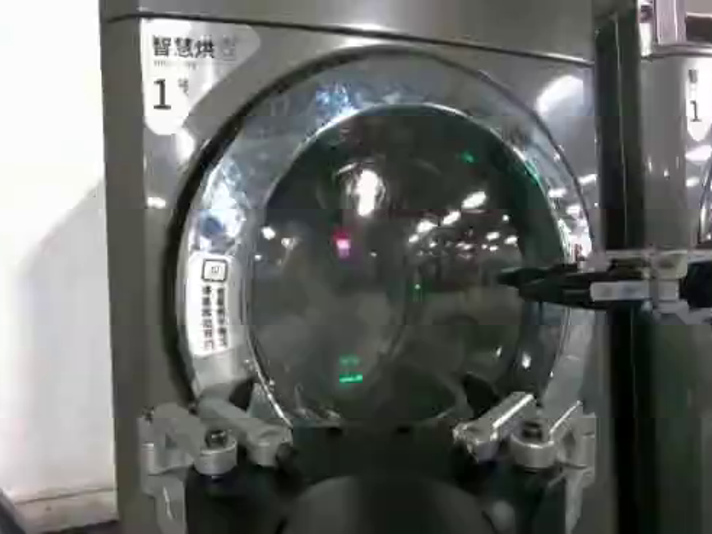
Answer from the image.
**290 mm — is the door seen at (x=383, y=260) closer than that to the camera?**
no

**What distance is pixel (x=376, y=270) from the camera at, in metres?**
about 0.639 m

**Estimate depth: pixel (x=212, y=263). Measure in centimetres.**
about 51.1 cm

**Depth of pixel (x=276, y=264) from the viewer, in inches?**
about 23.2 in

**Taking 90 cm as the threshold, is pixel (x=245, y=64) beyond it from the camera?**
no

